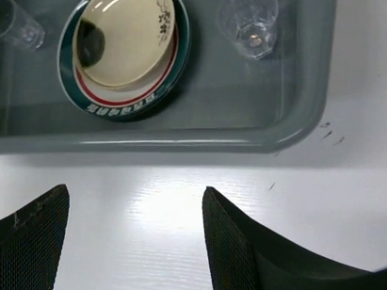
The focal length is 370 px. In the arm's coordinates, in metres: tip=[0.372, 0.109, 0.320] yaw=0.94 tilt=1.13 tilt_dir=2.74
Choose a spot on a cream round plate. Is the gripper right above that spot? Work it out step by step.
Cream round plate: at (127, 32)
Where the gripper would land: (262, 213)
Gap right in the image ≈ -0.159 m
Gap up in the image ≈ 0.244 m
Image right, in the arm's axes = (cos(yaw), sin(yaw)) = (cos(0.94), sin(0.94)) = (0.590, 0.808)
Image up, in the arm's axes = (-sin(yaw), cos(yaw)) = (-0.808, 0.590)
Move = gap right × image right + gap up × image up = -0.159 × (0.590, 0.808) + 0.244 × (-0.808, 0.590) = (-0.291, 0.015) m
Target = tip + move = (0.372, 0.109) + (-0.291, 0.015) = (0.081, 0.124) m
Length of the move = √((-0.291)² + 0.015²) = 0.291 m
Lined up (within 0.02 m)? 0.291 ≥ 0.02, so no
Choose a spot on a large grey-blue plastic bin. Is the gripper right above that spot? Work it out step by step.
Large grey-blue plastic bin: at (140, 143)
Where the gripper would land: (262, 213)
Gap right in the image ≈ -0.079 m
Gap up in the image ≈ 0.059 m
Image right, in the arm's axes = (cos(yaw), sin(yaw)) = (cos(0.94), sin(0.94)) = (0.590, 0.808)
Image up, in the arm's axes = (-sin(yaw), cos(yaw)) = (-0.808, 0.590)
Move = gap right × image right + gap up × image up = -0.079 × (0.590, 0.808) + 0.059 × (-0.808, 0.590) = (-0.094, -0.029) m
Target = tip + move = (0.372, 0.109) + (-0.094, -0.029) = (0.278, 0.080) m
Length of the move = √((-0.094)² + (-0.029)²) = 0.098 m
Lined up (within 0.02 m)? 0.098 ≥ 0.02, so no
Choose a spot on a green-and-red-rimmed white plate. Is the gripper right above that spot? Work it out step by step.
Green-and-red-rimmed white plate: at (122, 106)
Where the gripper would land: (262, 213)
Gap right in the image ≈ -0.164 m
Gap up in the image ≈ 0.138 m
Image right, in the arm's axes = (cos(yaw), sin(yaw)) = (cos(0.94), sin(0.94)) = (0.590, 0.808)
Image up, in the arm's axes = (-sin(yaw), cos(yaw)) = (-0.808, 0.590)
Move = gap right × image right + gap up × image up = -0.164 × (0.590, 0.808) + 0.138 × (-0.808, 0.590) = (-0.208, -0.051) m
Target = tip + move = (0.372, 0.109) + (-0.208, -0.051) = (0.164, 0.058) m
Length of the move = √((-0.208)² + (-0.051)²) = 0.214 m
Lined up (within 0.02 m)? 0.214 ≥ 0.02, so no
